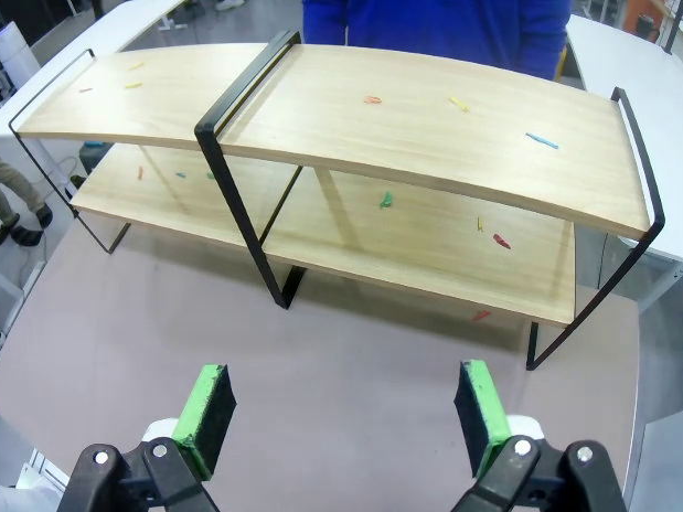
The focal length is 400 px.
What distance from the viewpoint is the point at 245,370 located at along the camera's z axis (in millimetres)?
581

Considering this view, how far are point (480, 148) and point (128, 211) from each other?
0.518 metres

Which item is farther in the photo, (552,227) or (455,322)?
(455,322)

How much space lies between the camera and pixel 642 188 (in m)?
0.282

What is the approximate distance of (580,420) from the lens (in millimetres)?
481

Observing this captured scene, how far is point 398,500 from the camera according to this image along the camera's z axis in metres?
0.460

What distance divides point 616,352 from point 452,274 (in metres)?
0.349

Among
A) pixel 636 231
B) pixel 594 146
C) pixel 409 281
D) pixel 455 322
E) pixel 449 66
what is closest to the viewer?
pixel 636 231

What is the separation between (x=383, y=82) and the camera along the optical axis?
15.00 inches

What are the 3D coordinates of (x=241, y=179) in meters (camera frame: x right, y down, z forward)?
(-0.151, -0.116, 0.581)

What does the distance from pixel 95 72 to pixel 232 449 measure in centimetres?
61.9

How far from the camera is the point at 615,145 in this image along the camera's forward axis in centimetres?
31.6

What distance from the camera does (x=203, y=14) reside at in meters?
3.545

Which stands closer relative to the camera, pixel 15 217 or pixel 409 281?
pixel 409 281

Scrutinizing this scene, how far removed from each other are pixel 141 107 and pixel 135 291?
0.387 meters

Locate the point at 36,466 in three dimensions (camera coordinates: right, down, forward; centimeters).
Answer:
(-69.4, 47.5, 62.3)

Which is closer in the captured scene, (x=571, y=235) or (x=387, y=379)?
(x=571, y=235)

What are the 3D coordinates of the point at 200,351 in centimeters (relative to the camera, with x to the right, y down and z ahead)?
(-22.7, 15.3, 60.3)

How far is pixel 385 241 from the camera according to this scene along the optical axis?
492 mm

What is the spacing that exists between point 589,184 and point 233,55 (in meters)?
0.428

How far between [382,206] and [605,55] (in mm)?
1145

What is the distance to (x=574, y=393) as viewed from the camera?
0.505 meters

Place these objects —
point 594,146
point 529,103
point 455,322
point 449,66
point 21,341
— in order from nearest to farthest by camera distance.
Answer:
point 594,146
point 529,103
point 449,66
point 455,322
point 21,341
